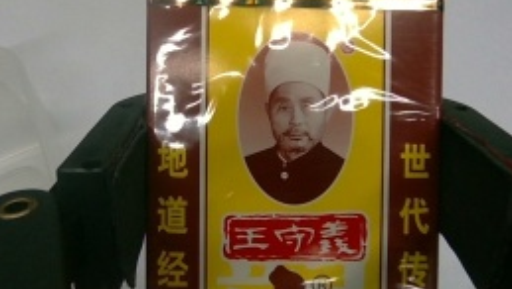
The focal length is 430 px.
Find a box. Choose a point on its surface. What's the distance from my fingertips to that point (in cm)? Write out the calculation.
Where the fingertips would meet: at (281, 127), depth ≈ 11.4 cm
Box: at (293, 82), depth ≈ 7.6 cm
Ahead = object depth − fingertip depth = 7.6 − 11.4 = -3.8 cm
Right of the fingertips ≈ -0.1 cm
Down from the fingertips ≈ -1.0 cm
Straight-line distance = √(ahead² + right² + down²) = √((-3.8)² + (-0.1)² + (-1.0)²) = 3.9 cm
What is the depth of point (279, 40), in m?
0.077
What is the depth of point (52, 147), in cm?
24.4
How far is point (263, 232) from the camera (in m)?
0.075
